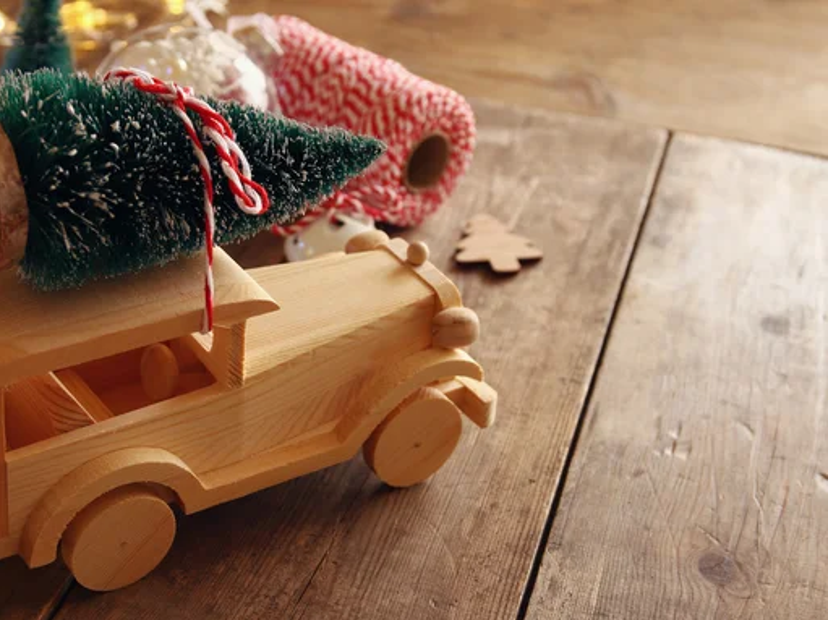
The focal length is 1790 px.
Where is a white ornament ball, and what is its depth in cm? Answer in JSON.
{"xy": [196, 63], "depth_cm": 74.7}
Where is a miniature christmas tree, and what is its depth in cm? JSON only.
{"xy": [149, 174], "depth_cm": 52.7}
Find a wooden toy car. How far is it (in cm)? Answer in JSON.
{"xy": [166, 399], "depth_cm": 59.4}
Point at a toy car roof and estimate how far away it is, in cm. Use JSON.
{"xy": [67, 318], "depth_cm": 53.3}
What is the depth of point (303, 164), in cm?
55.8
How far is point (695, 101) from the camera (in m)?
0.937
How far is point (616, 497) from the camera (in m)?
0.639
